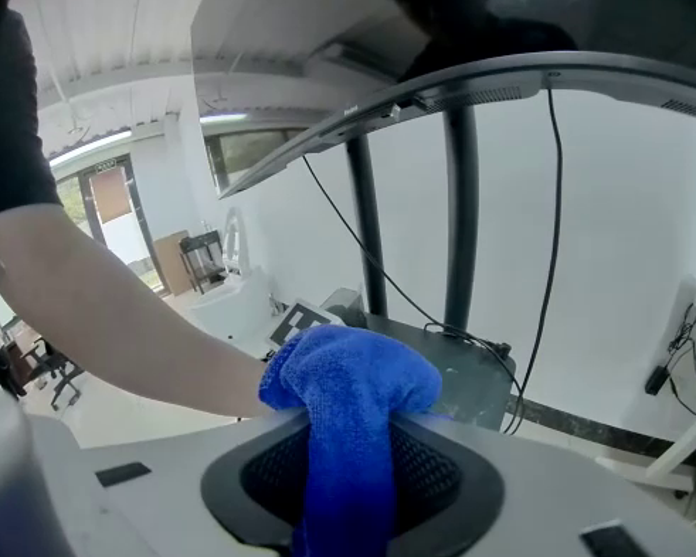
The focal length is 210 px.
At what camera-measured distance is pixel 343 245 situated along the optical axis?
1120 millimetres

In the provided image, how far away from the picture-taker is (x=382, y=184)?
32.44 inches

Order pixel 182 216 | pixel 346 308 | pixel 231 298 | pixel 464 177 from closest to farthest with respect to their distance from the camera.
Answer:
pixel 464 177 → pixel 346 308 → pixel 231 298 → pixel 182 216

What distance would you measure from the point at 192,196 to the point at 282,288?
2526 millimetres

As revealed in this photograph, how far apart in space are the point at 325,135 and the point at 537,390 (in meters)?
1.056

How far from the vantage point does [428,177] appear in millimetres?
687

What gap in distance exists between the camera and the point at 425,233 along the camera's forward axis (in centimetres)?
77.2

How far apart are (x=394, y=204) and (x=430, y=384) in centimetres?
81.4

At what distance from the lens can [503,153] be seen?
48.8 centimetres

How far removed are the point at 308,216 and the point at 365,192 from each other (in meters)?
0.868

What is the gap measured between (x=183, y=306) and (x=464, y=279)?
3.633 meters

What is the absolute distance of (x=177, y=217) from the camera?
2964 millimetres

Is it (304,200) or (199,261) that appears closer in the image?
(304,200)

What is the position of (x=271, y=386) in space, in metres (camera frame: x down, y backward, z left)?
(0.058, -0.104, 0.042)

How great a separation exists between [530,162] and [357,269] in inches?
33.60

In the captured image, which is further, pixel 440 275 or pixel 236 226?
pixel 236 226

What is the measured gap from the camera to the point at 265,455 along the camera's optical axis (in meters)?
0.056

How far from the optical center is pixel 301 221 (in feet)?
4.243

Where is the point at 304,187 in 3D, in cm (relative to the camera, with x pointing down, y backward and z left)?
(-51.4, -117.0, 24.9)

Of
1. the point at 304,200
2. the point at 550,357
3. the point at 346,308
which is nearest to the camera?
the point at 346,308

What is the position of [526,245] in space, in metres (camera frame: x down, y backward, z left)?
(-0.110, -0.522, -0.529)

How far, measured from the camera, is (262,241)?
1725 millimetres

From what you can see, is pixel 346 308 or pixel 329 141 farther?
pixel 346 308
